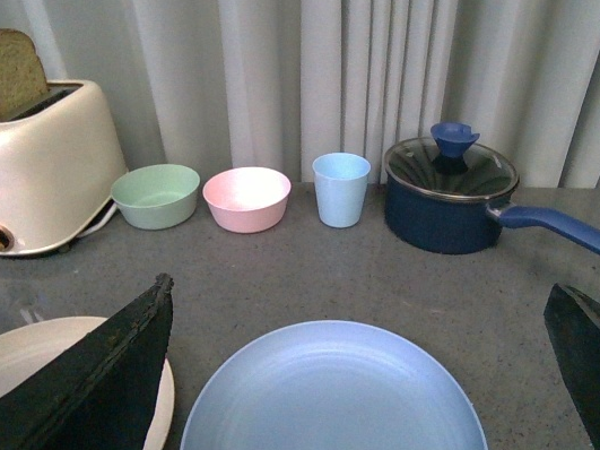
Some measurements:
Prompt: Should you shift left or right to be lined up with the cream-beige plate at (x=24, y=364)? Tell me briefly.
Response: From what I can see, left.

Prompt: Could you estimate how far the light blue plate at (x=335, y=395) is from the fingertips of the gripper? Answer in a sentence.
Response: It measures 32 cm.

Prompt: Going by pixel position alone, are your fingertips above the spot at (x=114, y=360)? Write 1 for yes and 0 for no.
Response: 1.

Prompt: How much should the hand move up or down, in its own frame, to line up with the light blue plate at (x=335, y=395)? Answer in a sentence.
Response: You'd move 27 cm down.

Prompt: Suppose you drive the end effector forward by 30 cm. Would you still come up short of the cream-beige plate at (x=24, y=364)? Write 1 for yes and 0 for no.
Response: 0

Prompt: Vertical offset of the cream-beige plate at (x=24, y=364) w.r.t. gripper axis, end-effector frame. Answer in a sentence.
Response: Nudge it 26 cm down.

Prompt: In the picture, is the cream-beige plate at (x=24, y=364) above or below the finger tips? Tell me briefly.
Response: The cream-beige plate at (x=24, y=364) appears below the finger tips in the picture.

